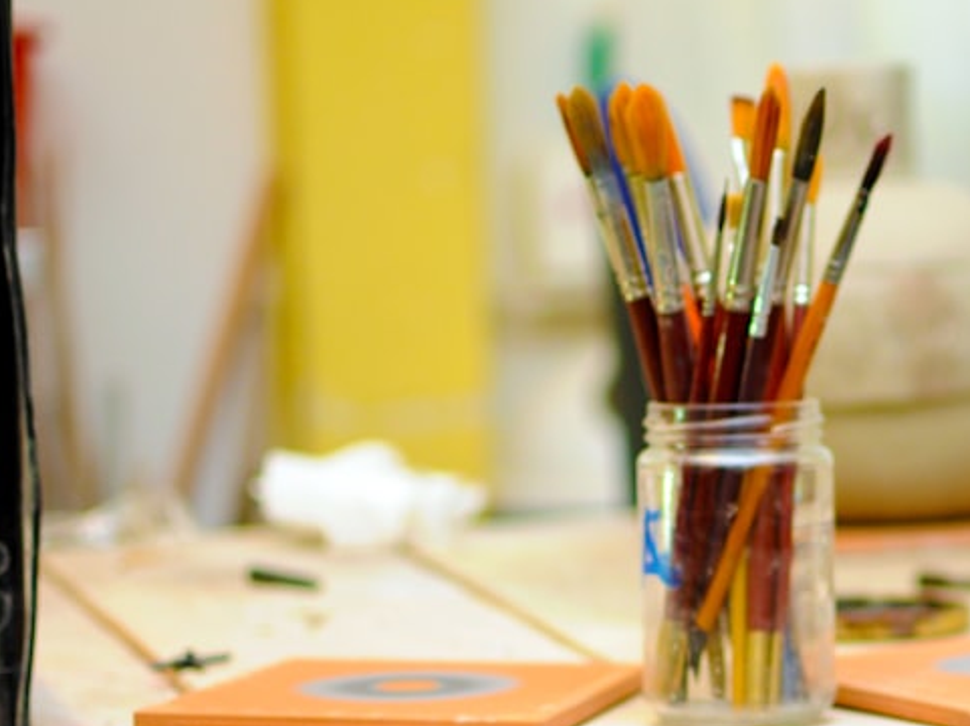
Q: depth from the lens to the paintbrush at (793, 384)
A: About 140 cm.
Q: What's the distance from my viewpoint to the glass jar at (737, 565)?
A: About 138 cm.
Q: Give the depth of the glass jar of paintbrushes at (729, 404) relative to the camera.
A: About 139 cm.
